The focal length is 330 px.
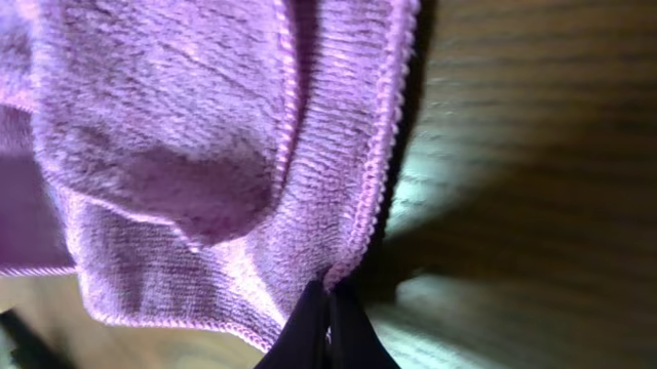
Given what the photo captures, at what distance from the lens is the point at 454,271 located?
0.249 feet

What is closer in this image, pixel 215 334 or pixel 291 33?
pixel 291 33

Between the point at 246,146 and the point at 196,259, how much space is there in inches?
2.26

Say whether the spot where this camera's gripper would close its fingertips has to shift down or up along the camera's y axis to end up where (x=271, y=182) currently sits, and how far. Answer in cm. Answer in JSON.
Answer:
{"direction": "up", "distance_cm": 3.5}

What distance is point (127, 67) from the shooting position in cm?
10.7

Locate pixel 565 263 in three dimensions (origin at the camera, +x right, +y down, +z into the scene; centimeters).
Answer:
(4.6, 1.5, 6.3)

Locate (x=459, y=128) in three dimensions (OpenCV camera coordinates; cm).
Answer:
(2.7, -1.1, 6.6)

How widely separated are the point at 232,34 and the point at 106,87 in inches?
2.26

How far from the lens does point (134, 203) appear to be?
0.119 meters

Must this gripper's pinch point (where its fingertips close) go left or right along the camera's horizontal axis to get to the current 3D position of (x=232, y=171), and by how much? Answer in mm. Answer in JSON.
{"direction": "left", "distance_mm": 28}

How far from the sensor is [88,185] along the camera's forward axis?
0.399 ft

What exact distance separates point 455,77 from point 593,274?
1.76 inches

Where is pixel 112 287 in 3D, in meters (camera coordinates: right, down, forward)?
(-0.091, 0.045, 0.142)

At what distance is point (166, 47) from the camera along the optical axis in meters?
0.099

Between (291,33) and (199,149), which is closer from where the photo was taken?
(291,33)

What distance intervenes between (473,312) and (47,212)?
0.204 meters

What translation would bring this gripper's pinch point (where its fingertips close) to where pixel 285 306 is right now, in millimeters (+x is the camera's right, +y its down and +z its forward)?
(-12, 4, 10)

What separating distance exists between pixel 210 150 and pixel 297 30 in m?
0.046

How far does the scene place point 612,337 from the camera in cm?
6.2

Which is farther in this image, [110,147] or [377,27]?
[110,147]

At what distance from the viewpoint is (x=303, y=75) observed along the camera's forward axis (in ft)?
0.263

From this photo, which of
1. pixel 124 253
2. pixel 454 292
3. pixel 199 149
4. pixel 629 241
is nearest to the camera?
pixel 629 241

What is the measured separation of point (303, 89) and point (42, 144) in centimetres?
10.9

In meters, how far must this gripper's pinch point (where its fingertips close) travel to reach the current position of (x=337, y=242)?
0.021

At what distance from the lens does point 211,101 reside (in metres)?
0.097

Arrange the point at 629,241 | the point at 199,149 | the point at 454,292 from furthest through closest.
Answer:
the point at 199,149 > the point at 454,292 > the point at 629,241

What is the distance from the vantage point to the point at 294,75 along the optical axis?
81 mm
